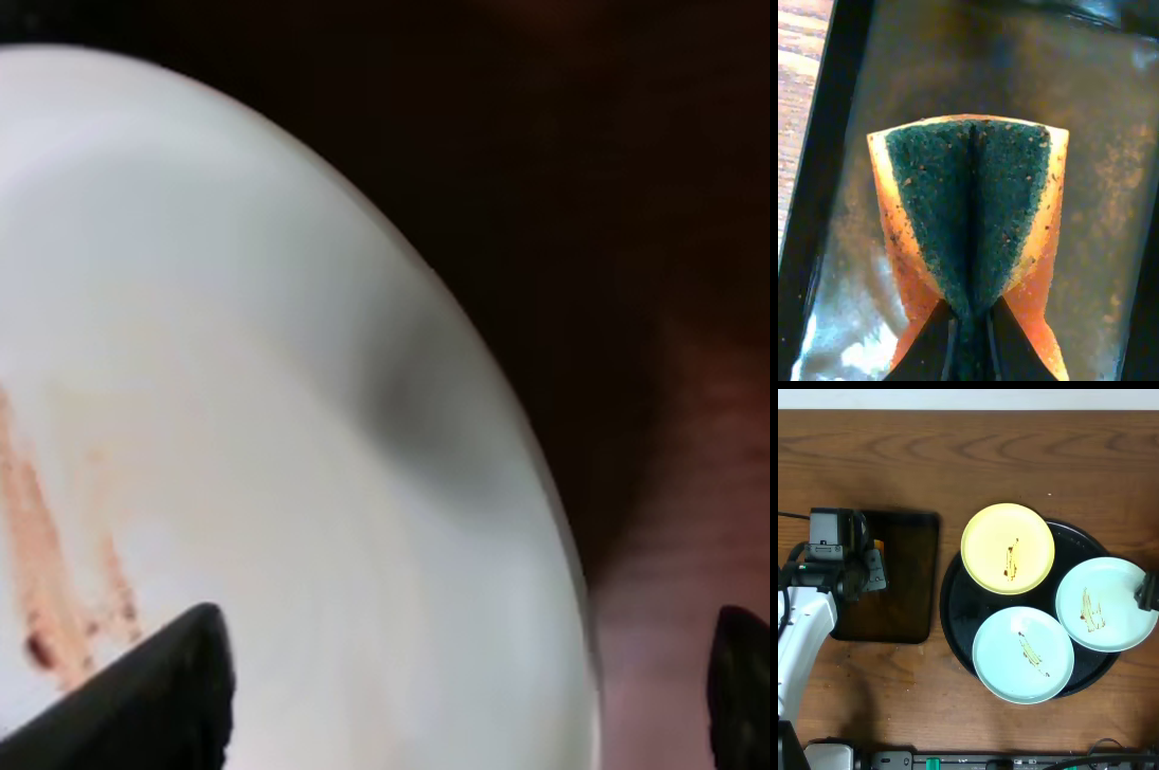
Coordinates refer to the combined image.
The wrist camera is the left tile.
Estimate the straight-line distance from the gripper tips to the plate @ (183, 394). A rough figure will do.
About 9 cm from the plate @ (183, 394).
